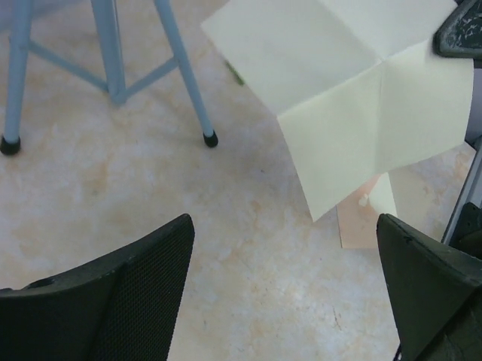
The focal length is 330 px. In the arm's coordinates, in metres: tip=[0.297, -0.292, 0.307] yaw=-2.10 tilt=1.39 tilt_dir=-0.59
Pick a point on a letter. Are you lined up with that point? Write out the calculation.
Letter: at (352, 90)
Where the gripper would land, going straight down: (215, 308)
Error right in the image ~ 0.036 m
Error up in the image ~ 0.079 m
Image right, in the arm's axes = (cos(yaw), sin(yaw)) = (cos(-2.10), sin(-2.10)) = (-0.505, -0.863)
Image up, in the arm's axes = (-sin(yaw), cos(yaw)) = (0.863, -0.505)
Move = error right * image right + error up * image up = 0.036 * (-0.505, -0.863) + 0.079 * (0.863, -0.505) = (0.050, -0.071) m
Target = tip + move = (0.297, -0.292) + (0.050, -0.071) = (0.347, -0.363) m
Length of the move = sqrt(0.050**2 + (-0.071)**2) = 0.087 m
Lined up (within 0.02 m)? 0.087 >= 0.02, so no
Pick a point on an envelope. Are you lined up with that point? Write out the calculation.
Envelope: at (354, 219)
Where the gripper would land, going straight down: (215, 308)
Error right in the image ~ 0.201 m
Error up in the image ~ 0.140 m
Image right, in the arm's axes = (cos(yaw), sin(yaw)) = (cos(-2.10), sin(-2.10)) = (-0.505, -0.863)
Image up, in the arm's axes = (-sin(yaw), cos(yaw)) = (0.863, -0.505)
Move = error right * image right + error up * image up = 0.201 * (-0.505, -0.863) + 0.140 * (0.863, -0.505) = (0.019, -0.244) m
Target = tip + move = (0.297, -0.292) + (0.019, -0.244) = (0.316, -0.536) m
Length of the move = sqrt(0.019**2 + (-0.244)**2) = 0.245 m
Lined up (within 0.02 m)? 0.245 >= 0.02, so no
